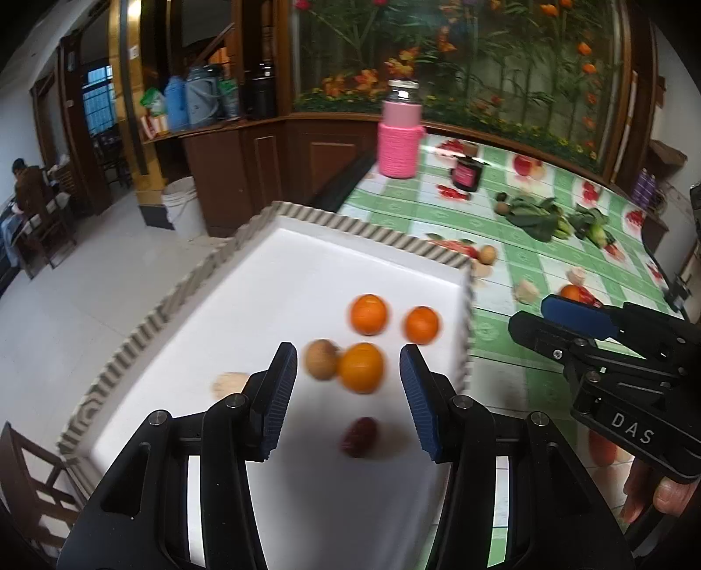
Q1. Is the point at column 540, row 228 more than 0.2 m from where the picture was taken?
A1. Yep

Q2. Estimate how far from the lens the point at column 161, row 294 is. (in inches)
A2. Somewhere near 49.8 in.

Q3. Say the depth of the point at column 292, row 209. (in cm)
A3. It's 28.7 cm away.

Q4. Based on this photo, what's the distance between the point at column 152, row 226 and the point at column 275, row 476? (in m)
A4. Roughly 2.347 m.

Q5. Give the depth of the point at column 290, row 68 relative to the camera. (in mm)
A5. Around 987 mm.

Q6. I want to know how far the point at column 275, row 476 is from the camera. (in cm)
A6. Its depth is about 13.1 cm.

